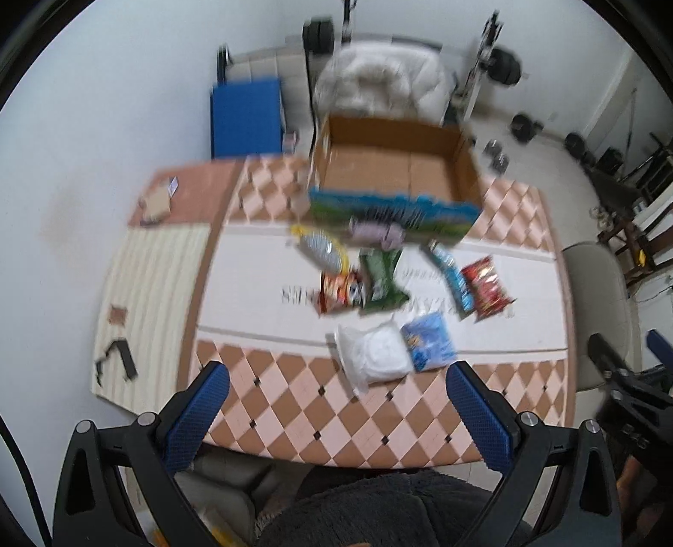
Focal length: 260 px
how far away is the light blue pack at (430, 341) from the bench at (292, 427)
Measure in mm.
290 mm
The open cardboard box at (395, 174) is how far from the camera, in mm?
598 mm
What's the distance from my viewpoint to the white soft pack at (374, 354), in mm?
395 mm
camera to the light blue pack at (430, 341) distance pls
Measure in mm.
431 mm
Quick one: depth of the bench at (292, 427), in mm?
409 mm
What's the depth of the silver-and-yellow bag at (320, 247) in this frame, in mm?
502 mm
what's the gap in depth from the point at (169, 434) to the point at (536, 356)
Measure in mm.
368 mm
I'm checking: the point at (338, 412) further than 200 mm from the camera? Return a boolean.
true
